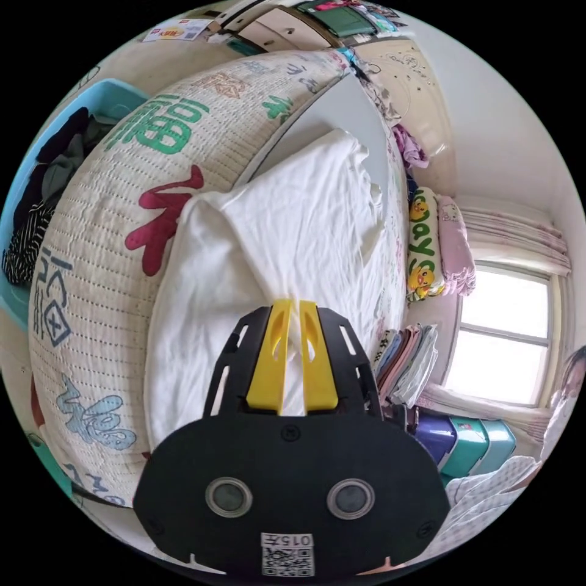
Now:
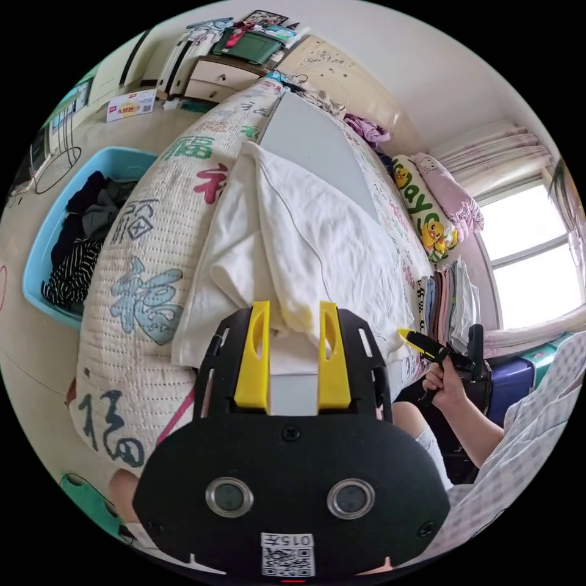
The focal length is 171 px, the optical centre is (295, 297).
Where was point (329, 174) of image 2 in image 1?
[353, 209]
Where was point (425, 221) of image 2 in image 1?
[420, 265]
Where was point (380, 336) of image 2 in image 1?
hidden
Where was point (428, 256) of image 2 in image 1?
[407, 294]
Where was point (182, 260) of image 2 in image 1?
[117, 381]
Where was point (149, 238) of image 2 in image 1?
[71, 346]
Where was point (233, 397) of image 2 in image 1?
on the gripper
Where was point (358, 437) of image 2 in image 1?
on the gripper
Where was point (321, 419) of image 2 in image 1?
on the gripper
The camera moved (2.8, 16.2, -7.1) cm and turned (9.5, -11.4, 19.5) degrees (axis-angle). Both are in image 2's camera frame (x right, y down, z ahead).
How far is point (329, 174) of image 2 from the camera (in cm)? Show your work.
Match in image 1: (353, 209)
Lens distortion: too large to triangulate
Depth by eye ≈ 38.3 cm
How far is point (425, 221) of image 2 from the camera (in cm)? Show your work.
Match in image 1: (420, 265)
Lens distortion: too large to triangulate
Depth by eye ≈ 96.7 cm
